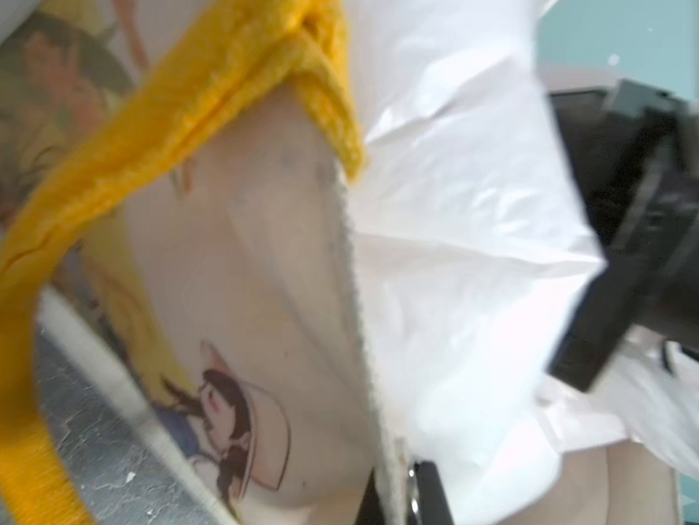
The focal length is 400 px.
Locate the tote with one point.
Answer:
(246,260)

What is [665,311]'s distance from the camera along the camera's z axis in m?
0.104

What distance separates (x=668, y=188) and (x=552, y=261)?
0.029 metres

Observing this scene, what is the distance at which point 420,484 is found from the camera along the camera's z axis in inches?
3.20

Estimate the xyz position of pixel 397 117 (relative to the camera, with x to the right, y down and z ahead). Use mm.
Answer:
(8, -22, 65)

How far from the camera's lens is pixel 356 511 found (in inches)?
4.01

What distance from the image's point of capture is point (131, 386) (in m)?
0.237

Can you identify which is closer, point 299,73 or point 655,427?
point 299,73

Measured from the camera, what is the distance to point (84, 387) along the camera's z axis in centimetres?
22.4

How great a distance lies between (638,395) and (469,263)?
0.095 meters

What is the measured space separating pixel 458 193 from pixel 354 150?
0.021 metres

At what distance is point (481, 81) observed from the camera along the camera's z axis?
0.069 meters

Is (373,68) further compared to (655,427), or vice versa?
(655,427)

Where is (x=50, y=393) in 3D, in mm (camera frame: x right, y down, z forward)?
(-142, 59, 215)

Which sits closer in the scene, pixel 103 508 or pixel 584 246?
pixel 584 246

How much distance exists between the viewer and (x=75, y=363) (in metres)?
0.223

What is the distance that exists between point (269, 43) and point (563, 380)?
107 mm

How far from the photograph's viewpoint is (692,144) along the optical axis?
3.66 inches
